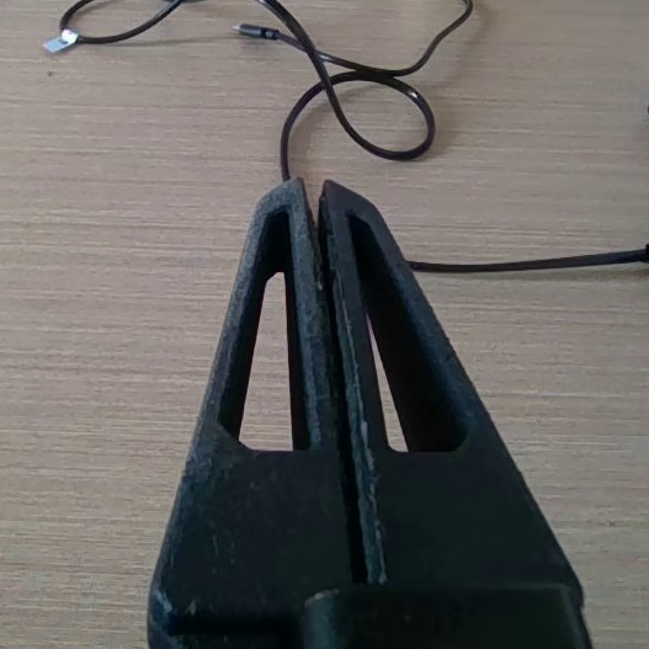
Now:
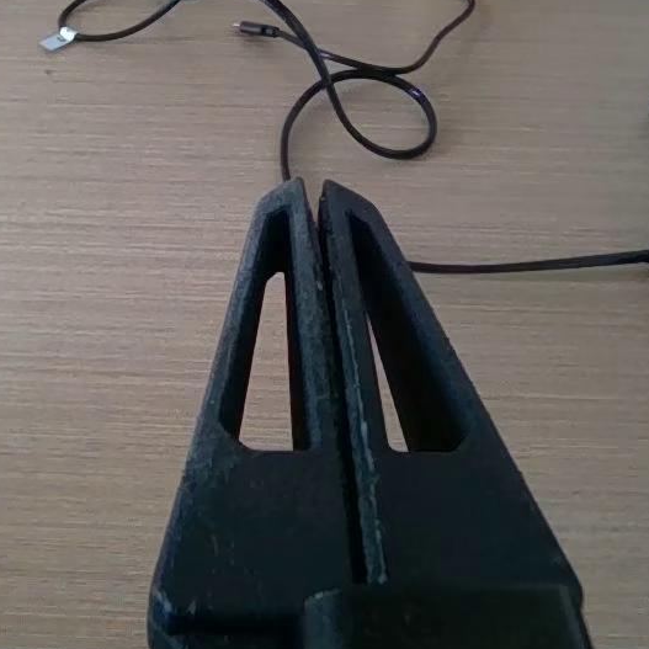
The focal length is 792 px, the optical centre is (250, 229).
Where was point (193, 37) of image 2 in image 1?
[194, 40]
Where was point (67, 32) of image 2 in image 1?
[68, 35]
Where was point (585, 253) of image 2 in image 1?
[582, 252]
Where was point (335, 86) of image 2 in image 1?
[334, 88]
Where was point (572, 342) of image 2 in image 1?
[568, 341]
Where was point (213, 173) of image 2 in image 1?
[214, 173]
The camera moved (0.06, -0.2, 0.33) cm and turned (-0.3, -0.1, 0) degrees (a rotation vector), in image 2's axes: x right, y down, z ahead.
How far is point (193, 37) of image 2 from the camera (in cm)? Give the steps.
In image 1: (194, 40)
Lens distortion: small
With the camera's turn undone = (194, 40) rotated by (0.3, 0.1, 0) degrees = (195, 36)
Shift in x = 195 - 193 = 2 px, too small to triangulate
Depth ≈ 41.5 cm
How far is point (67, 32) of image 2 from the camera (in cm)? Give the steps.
In image 1: (68, 35)
Lens distortion: small
With the camera's turn undone = (68, 35) rotated by (0.3, 0.1, 0) degrees = (69, 31)
Shift in x = 69 - 67 = 2 px, too small to triangulate
Depth ≈ 41.1 cm
